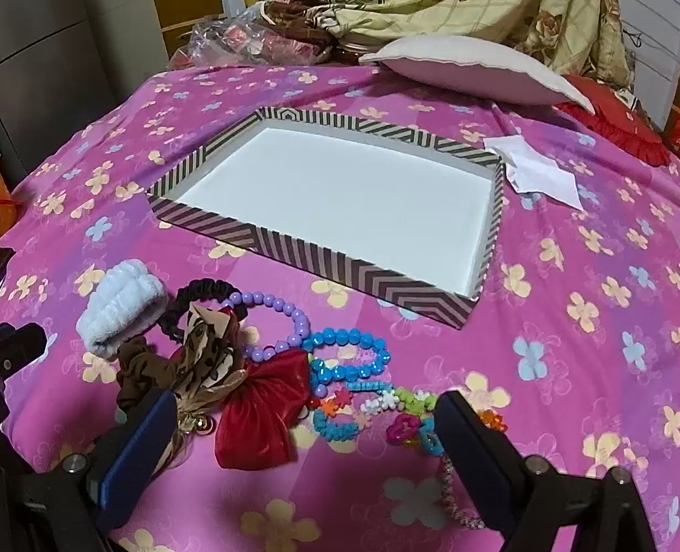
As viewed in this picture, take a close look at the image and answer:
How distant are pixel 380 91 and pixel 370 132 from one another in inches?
9.26

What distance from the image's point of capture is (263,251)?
0.282 m

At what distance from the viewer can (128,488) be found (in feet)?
0.203

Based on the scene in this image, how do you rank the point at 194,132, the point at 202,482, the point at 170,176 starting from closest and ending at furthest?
the point at 202,482
the point at 170,176
the point at 194,132

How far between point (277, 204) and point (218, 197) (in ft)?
0.233

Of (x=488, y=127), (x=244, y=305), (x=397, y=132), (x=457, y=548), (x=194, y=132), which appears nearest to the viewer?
(x=457, y=548)

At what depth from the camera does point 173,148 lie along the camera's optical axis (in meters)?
0.415

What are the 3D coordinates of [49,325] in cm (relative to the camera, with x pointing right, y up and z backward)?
(-28.4, -4.4, -23.9)

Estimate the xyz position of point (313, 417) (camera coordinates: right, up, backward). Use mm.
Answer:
(-15, -87, -195)

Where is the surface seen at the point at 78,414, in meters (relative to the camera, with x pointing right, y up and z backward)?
(-0.202, -0.107, -0.188)

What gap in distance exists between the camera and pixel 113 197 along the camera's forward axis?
0.366m

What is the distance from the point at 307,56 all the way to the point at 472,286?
32.26 inches

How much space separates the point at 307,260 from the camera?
0.864 ft

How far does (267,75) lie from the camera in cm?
67.8

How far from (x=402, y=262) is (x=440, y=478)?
0.173 meters

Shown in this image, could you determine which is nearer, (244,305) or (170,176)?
(244,305)

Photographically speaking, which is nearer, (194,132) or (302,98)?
(194,132)

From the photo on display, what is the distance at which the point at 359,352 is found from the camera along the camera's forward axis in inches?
9.14

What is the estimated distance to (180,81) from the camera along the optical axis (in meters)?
0.653

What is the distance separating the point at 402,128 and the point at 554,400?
32.8 centimetres

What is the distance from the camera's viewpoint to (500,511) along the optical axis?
0.063 meters

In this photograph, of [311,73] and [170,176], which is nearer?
[170,176]

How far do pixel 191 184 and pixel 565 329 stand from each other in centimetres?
41.6
